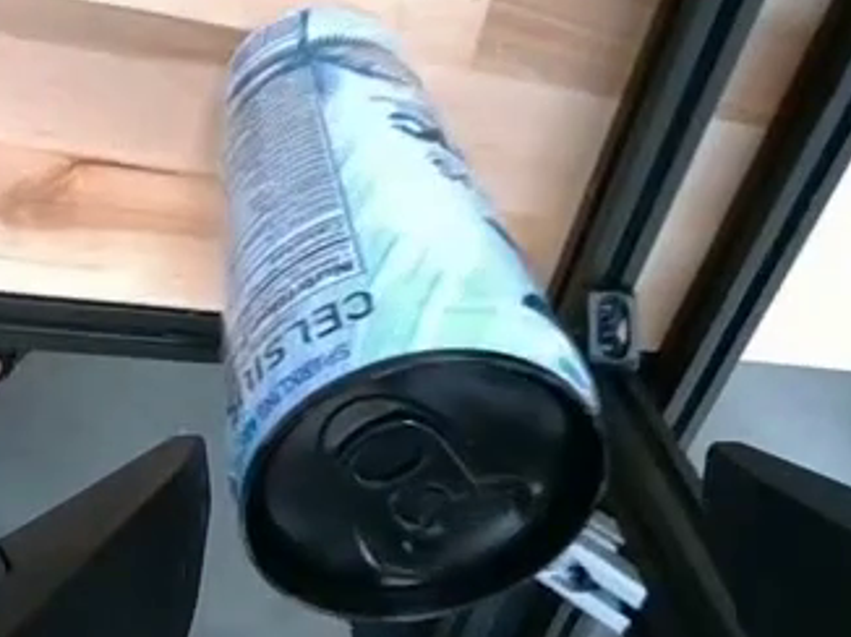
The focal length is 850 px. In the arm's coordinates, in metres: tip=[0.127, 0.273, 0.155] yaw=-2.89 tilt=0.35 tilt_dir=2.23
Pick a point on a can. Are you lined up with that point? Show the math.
Can: at (418, 458)
Spot straight below the gripper: (466, 423)
Offset right in the image ~ -0.006 m
Offset up in the image ~ -0.005 m
Image right, in the arm's axes = (cos(yaw), sin(yaw)) = (cos(-2.89), sin(-2.89)) = (-0.969, -0.249)
Image up, in the arm's axes = (-sin(yaw), cos(yaw)) = (0.249, -0.969)
Move = offset right * image right + offset up * image up = -0.006 * (-0.969, -0.249) + (-0.005) * (0.249, -0.969) = (0.005, 0.006) m
Target = tip + move = (0.127, 0.273) + (0.005, 0.006) = (0.132, 0.279) m
Distance to move = sqrt(0.005**2 + 0.006**2) = 0.008 m
Lined up (within 0.02 m)? 0.008 < 0.02, so yes
